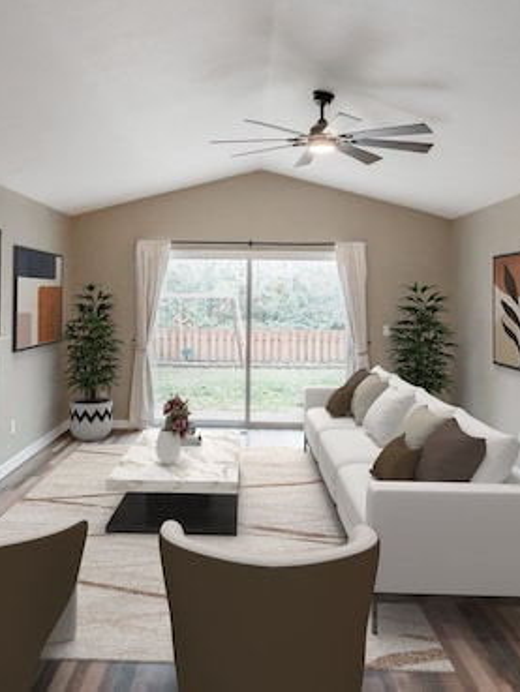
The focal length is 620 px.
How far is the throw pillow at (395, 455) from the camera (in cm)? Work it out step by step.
Endpoints: (372, 464), (418, 464)
Physical size ≈ 22.7 cm
Size in pixels = 418 - 372 = 46 px
Distance from the camera = focal length · physical size / size in pixels = 620 · 22.7 / 46 = 306.0 cm
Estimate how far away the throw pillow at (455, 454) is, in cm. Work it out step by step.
Endpoints: (420, 450), (486, 450)
Physical size ≈ 31.0 cm
Size in pixels = 486 - 420 = 66 px
Distance from the camera = focal length · physical size / size in pixels = 620 · 31.0 / 66 = 291.2 cm
